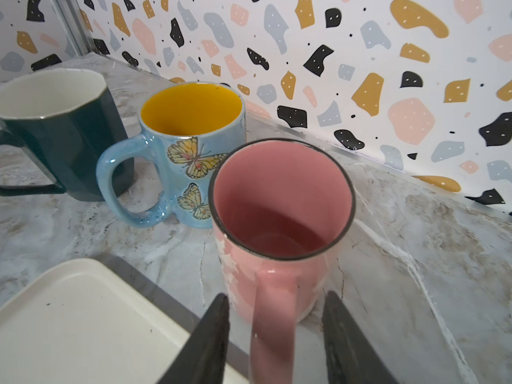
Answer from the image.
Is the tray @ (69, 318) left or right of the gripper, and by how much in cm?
16.0 cm to the left, roughly.
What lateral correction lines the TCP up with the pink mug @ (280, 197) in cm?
About 0.5 cm to the right, I think.
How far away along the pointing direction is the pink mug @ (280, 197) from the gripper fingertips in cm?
9.7 cm along the approach axis.
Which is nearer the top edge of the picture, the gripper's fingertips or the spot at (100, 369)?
The gripper's fingertips are nearer the top of the picture than the spot at (100, 369).
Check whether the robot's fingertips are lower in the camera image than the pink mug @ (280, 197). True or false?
True.
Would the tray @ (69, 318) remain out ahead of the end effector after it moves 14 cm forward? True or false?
False
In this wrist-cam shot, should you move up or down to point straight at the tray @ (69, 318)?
Down.
